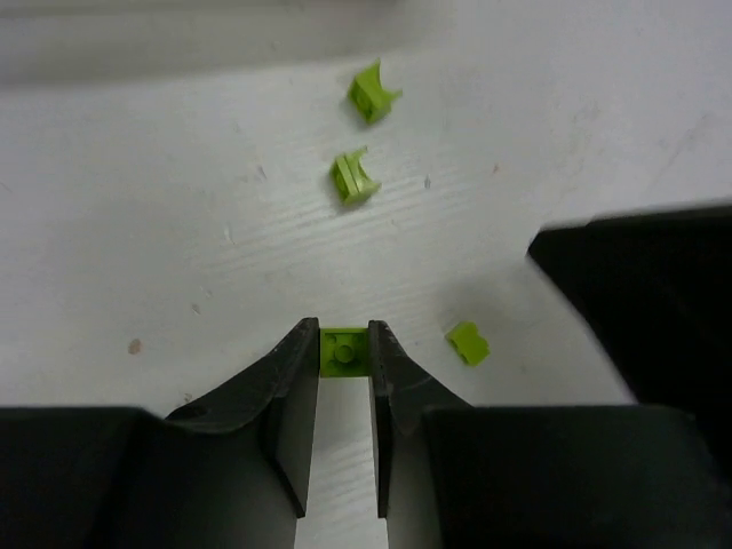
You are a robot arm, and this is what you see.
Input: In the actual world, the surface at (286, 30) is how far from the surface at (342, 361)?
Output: 13.4 cm
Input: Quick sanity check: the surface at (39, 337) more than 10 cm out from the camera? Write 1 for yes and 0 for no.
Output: 1
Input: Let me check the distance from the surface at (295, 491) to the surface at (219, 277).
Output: 10.1 cm
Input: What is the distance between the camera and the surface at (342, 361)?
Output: 14.1 cm
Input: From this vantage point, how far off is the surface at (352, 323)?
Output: 17.7 cm
